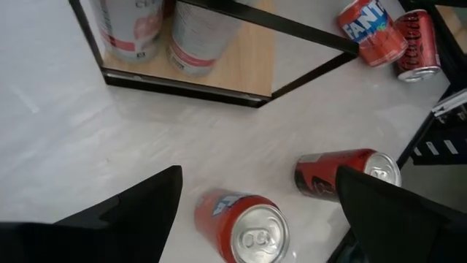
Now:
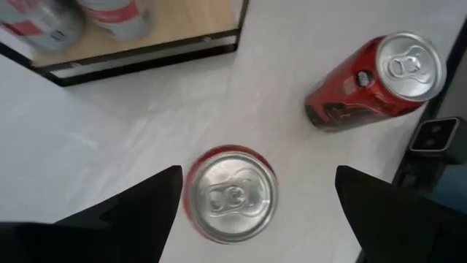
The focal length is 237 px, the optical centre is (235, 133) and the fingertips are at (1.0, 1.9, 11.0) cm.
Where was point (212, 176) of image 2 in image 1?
[249, 221]
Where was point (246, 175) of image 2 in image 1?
[272, 224]
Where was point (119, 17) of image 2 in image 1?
[198, 63]
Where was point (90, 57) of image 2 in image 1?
[152, 75]
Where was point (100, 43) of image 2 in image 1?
[164, 69]
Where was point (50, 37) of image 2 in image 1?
[135, 54]
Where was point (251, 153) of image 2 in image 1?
[277, 208]
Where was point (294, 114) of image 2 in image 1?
[285, 172]
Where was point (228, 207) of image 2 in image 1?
[256, 245]
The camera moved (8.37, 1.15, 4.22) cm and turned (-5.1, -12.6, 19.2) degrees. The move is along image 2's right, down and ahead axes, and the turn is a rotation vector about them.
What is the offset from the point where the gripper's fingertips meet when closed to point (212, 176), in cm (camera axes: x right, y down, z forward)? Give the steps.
Same point in image 1: (249, 221)
Lens distortion: small
Corrected for the turn = (249, 221) rotated by (5.1, 12.6, -19.2) degrees = (327, 183)
Parallax in x = 327 - 212 = 115 px
Pixels from centre = 327 - 235 = 92 px
Depth = (focal length · move right - pixels from centre · move ahead) / parallax = (237 · 8.37 - 92 · 4.22) / 115 = (1983.69 - 388.24) / 115 = 1595.45 / 115 = 13.9 cm
Right of the camera = (x - centre x) · depth / focal length = (212 - 235) · 13.9 / 237 = -1.3 cm
Down from the camera = (y - centre y) · depth / focal length = (176 - 133) · 13.9 / 237 = 2.5 cm
From the fingertips = (right, down, depth) - fingertips = (-1.3, 2.5, 13.9) - (1.0, 1.9, 11.0) = (-2.3, 0.6, 2.9) cm
Is that point where the fingertips would close? no
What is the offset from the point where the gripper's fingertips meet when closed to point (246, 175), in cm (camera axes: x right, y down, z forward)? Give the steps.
Same point in image 1: (272, 224)
Lens distortion: small
Corrected for the turn = (272, 224) rotated by (5.1, 12.6, -19.2) degrees = (352, 180)
Parallax in x = 352 - 246 = 106 px
Pixels from centre = 352 - 235 = 117 px
Depth = (focal length · move right - pixels from centre · move ahead) / parallax = (237 · 8.37 - 117 · 4.22) / 106 = (1983.69 - 493.74) / 106 = 1489.95 / 106 = 14.1 cm
Right of the camera = (x - centre x) · depth / focal length = (246 - 235) · 14.1 / 237 = 0.7 cm
Down from the camera = (y - centre y) · depth / focal length = (175 - 133) · 14.1 / 237 = 2.5 cm
From the fingertips = (right, down, depth) - fingertips = (0.7, 2.5, 14.1) - (1.0, 1.9, 11.0) = (-0.3, 0.6, 3.1) cm
Is that point where the fingertips would close? no
